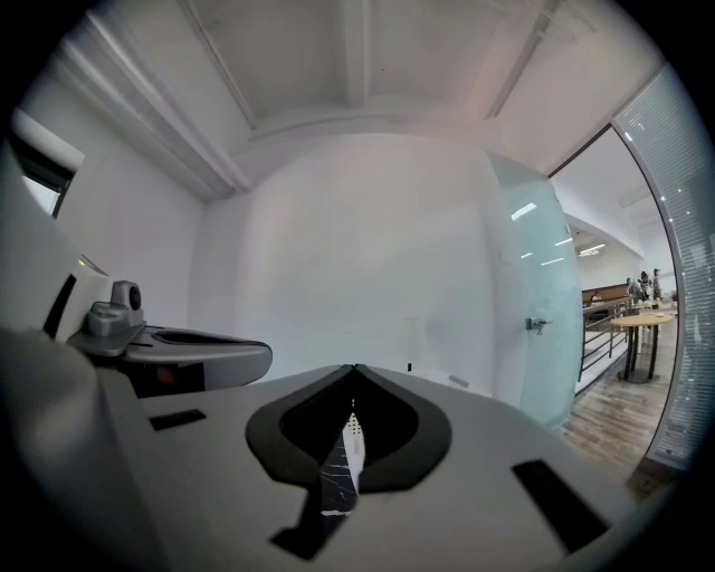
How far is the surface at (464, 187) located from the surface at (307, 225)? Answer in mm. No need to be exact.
1172
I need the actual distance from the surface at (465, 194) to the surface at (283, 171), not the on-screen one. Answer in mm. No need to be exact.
1406
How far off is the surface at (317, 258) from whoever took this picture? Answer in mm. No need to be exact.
1016
